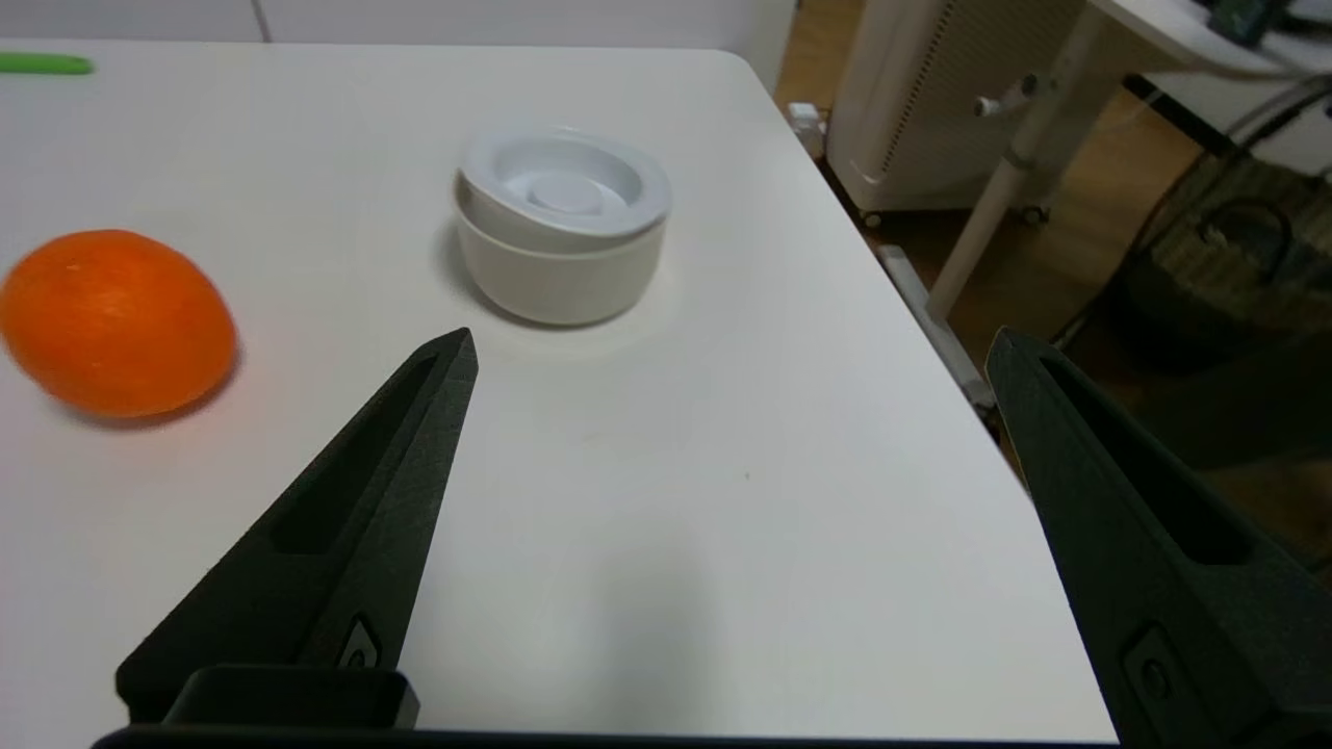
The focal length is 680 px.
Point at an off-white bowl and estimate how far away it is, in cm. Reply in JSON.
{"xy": [566, 287], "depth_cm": 32.9}
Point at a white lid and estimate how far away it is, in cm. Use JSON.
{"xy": [580, 183], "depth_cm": 35.5}
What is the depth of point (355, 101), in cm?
48.5
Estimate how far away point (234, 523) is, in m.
0.26
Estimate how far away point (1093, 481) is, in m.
0.09
